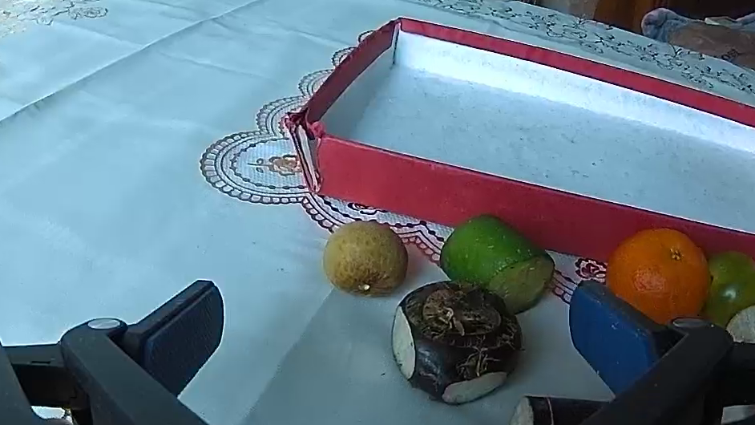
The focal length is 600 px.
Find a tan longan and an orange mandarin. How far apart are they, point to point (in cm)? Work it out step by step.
Tan longan: pixel (365, 258), depth ≈ 20.3 cm
Orange mandarin: pixel (658, 274), depth ≈ 20.9 cm
Offset in the image plane ≈ 11.0 cm
Depth offset = 20.9 − 20.3 = 0.6 cm
Straight-line distance = √(offset in the image plane² + depth offset²) = √(11.0² + 0.6²) = 11.0 cm
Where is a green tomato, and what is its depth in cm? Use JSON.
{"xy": [734, 289], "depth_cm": 21.3}
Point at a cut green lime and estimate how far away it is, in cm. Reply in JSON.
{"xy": [495, 258], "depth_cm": 20.6}
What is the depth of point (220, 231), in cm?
23.2
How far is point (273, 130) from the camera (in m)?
0.315
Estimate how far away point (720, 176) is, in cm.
35.2
